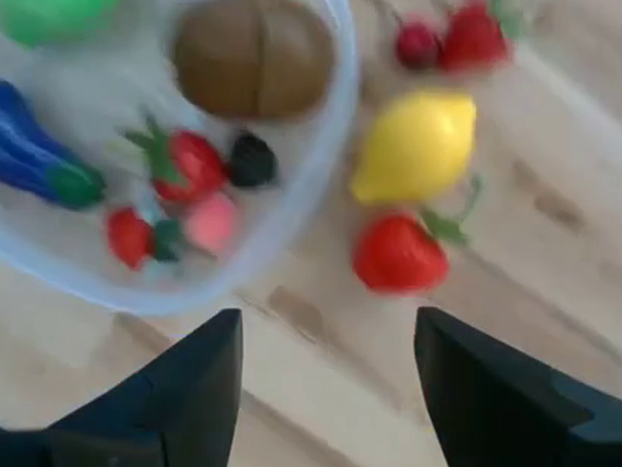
Query: If a sheet were pulled sideways across the picture so it covered the strawberry at pixel [397, 254] before the purple eggplant at pixel [5, 141], which side would it come from, right or left?
Result: right
Query: If the arm must approach the brown kiwi at pixel [253, 52] from the side without crossing over the purple eggplant at pixel [5, 141] in the image, should it come from the right or left?
Result: right
Query: If you stood in front of the camera, facing it, which way, left or right, would you turn your head to look straight at the yellow lemon at pixel [415, 148]?
Result: left
Query: Which has less clearance from the photo's bottom edge, the strawberry at pixel [397, 254] or the yellow lemon at pixel [415, 148]?
Result: the strawberry
Query: Which side of the strawberry at pixel [397, 254], left or right as the camera sees it, would you poke so that it slides farther from the brown kiwi at pixel [253, 52]?
Result: left
Query: To centre the yellow lemon at pixel [415, 148] in view, should the wrist camera pan left or right?
Result: right
